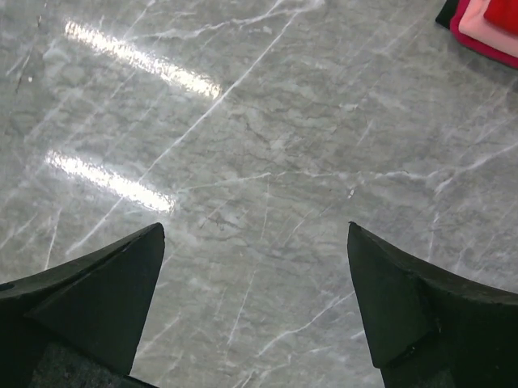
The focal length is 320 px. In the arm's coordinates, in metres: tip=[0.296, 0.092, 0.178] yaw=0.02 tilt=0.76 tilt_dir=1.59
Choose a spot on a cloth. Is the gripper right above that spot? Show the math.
Cloth: pixel (466, 40)
Where the gripper would land: (263, 191)
Error right in the image ≈ 0.178 m
Error up in the image ≈ 0.133 m
Image right, in the arm's axes = (cos(yaw), sin(yaw)) = (cos(0.02), sin(0.02)) = (1.000, 0.020)
Image up, in the arm's axes = (-sin(yaw), cos(yaw)) = (-0.020, 1.000)
Move = error right × image right + error up × image up = 0.178 × (1.000, 0.020) + 0.133 × (-0.020, 1.000) = (0.175, 0.137) m
Goal = tip + move = (0.296, 0.092) + (0.175, 0.137) = (0.471, 0.229) m
Length of the move = √(0.175² + 0.137²) = 0.222 m
Lined up (within 0.02 m)? 0.222 ≥ 0.02, so no
